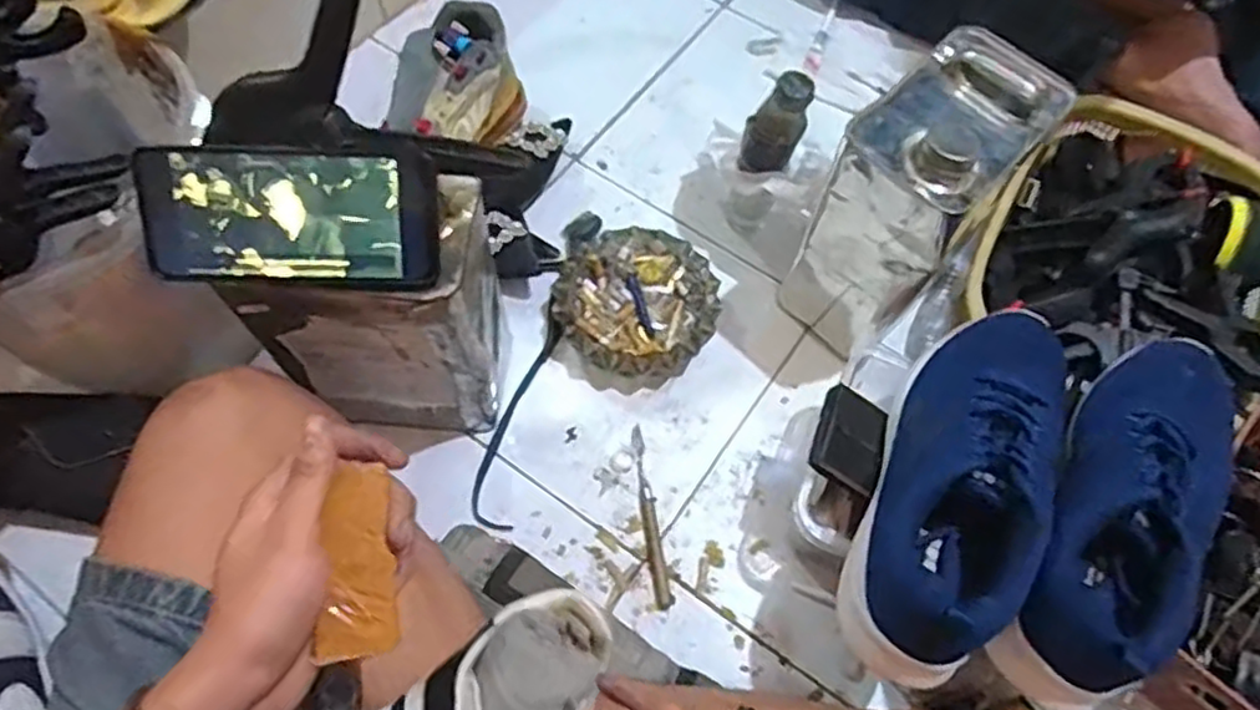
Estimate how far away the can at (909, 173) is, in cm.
65.9
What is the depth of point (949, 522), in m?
0.480
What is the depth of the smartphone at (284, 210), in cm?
46.0
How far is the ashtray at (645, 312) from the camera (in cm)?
72.1
